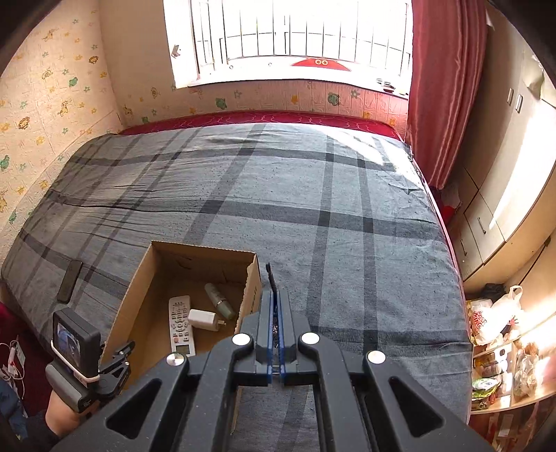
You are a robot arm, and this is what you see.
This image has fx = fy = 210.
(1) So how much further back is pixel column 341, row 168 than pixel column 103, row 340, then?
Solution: 33.1 centimeters behind.
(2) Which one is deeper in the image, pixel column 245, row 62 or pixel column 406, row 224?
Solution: Pixel column 245, row 62 is the more distant one.
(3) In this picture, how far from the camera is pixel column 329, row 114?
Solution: I'd estimate 107.0 centimeters.
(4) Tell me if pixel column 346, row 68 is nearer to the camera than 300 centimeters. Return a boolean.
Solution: True
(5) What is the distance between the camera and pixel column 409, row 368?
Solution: It's roughly 28.3 centimeters from the lens.
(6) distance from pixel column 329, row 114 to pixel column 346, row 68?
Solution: About 75.1 centimeters.
